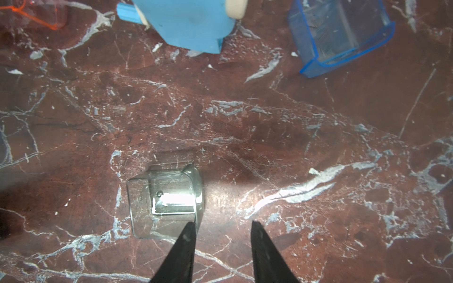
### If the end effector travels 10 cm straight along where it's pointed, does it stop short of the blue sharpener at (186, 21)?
no

